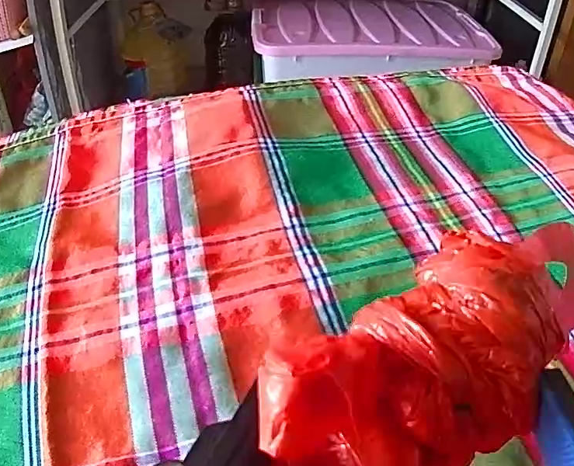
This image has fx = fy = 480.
* **the spot at pixel [387, 132] z distance from camera:** 29.4 cm
* **range to the spot at pixel [467, 101]:** 31.3 cm
* **larger camera distance the spot at pixel [391, 150] or the spot at pixel [80, 103]:** the spot at pixel [80, 103]
* **camera range to the spot at pixel [90, 5]:** 91.2 cm
* **deeper object, the spot at pixel [347, 100] vs the spot at pixel [66, 57]:** the spot at pixel [66, 57]
* **range the spot at pixel [391, 150] to the spot at pixel [80, 103]:** 82.0 cm
